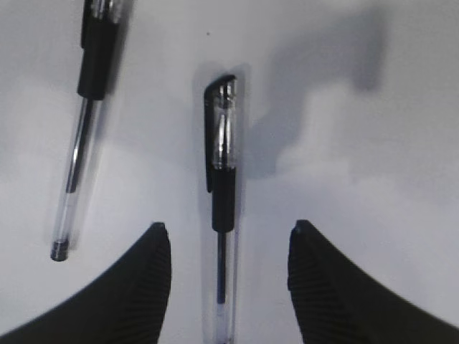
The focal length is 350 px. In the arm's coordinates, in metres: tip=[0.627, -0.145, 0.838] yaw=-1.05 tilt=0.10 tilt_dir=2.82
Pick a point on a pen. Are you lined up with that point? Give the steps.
Pen: at (101, 13)
Going straight down, the gripper lands at: (231, 183)
Offset right in the picture ≈ -0.047 m
Offset up in the picture ≈ 0.065 m
Picture right, in the arm's axes = (cos(yaw), sin(yaw)) = (cos(-1.05), sin(-1.05)) = (0.498, -0.867)
Picture up, in the arm's axes = (-sin(yaw), cos(yaw)) = (0.867, 0.498)
Move = offset right × picture right + offset up × picture up = -0.047 × (0.498, -0.867) + 0.065 × (0.867, 0.498) = (0.033, 0.073) m
New position = tip + move = (0.627, -0.145) + (0.033, 0.073) = (0.660, -0.072) m
Length of the move = √(0.033² + 0.073²) = 0.080 m
Lined up (within 0.02 m)? 0.080 ≥ 0.02, so no
